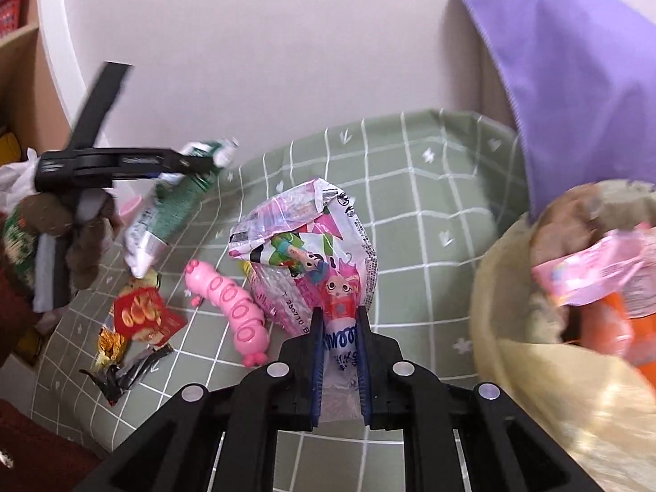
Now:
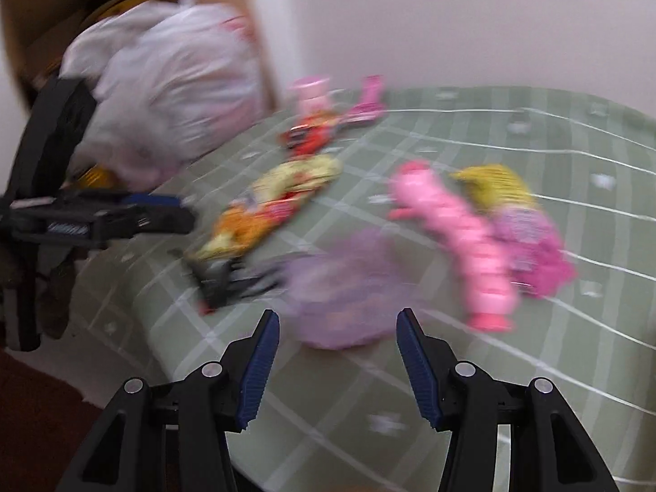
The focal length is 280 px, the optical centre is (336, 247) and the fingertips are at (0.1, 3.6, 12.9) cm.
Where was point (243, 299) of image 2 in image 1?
[128, 388]
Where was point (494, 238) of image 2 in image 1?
[250, 299]
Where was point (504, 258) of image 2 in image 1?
[257, 311]
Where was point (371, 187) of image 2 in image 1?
[183, 283]
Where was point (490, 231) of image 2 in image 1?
[246, 295]
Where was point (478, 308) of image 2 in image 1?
[242, 353]
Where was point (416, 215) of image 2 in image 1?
[204, 299]
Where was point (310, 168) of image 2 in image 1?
[142, 284]
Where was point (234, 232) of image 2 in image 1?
[108, 348]
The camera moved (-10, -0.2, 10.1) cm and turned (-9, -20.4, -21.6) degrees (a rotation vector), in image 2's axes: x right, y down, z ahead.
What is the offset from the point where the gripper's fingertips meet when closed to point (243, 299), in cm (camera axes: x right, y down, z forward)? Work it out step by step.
Match in image 1: (128, 388)
Lens distortion: too large to triangulate
Estimated depth ≈ 19.0 cm
Right of the camera ≈ -6.6 cm
Down from the camera ≈ 3.8 cm
Offset = (right, down, depth) − fingertips = (-6.6, 3.8, 19.0) − (0.1, 3.6, 12.9) = (-6.7, 0.2, 6.1) cm
Between the fingers? no
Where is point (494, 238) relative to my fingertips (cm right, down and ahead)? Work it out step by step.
Match in image 1: (250, 299)
Lens distortion: too large to triangulate
Estimated depth ≈ 15.8 cm
Right of the camera ≈ 10.1 cm
Down from the camera ≈ -0.5 cm
Offset = (right, down, depth) − fingertips = (10.1, -0.5, 15.8) − (0.1, 3.6, 12.9) = (10.0, -4.1, 2.9) cm
Between the fingers? no
